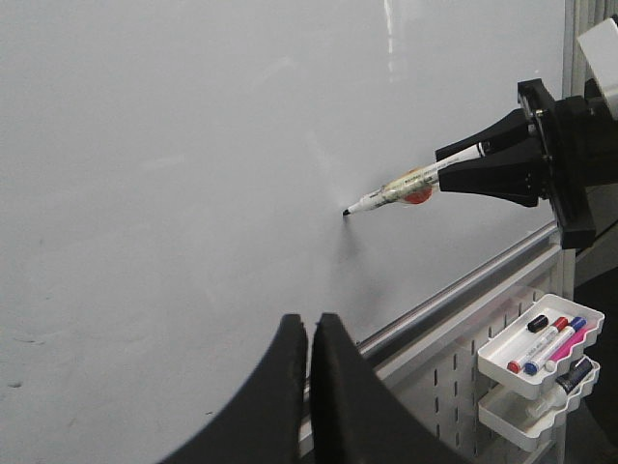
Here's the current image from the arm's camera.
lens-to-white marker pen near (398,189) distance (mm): 390
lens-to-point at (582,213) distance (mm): 316
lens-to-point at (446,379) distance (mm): 599
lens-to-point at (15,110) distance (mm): 255
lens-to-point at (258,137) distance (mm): 354
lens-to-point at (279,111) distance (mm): 362
